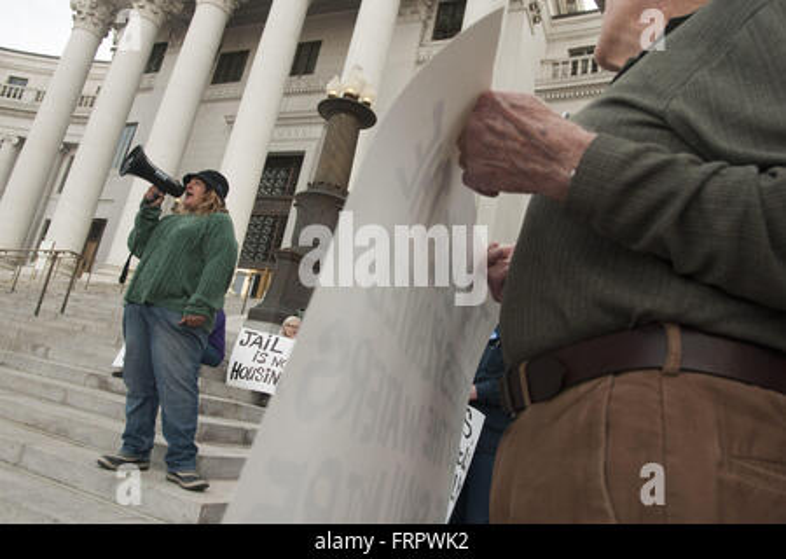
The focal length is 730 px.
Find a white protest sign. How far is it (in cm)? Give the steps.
Position in the image: (381, 336)
Endpoints: (332, 521), (489, 14)
Apparent size = √((489 − 332)² + (521 − 14)²) = 531 px
True size ≈ 69.5 cm
Depth = focal length × true size ÷ apparent size = 730 × 69.5 ÷ 531 = 95.5 cm
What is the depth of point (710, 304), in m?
1.005
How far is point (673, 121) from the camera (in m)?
1.048
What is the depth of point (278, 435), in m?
0.843
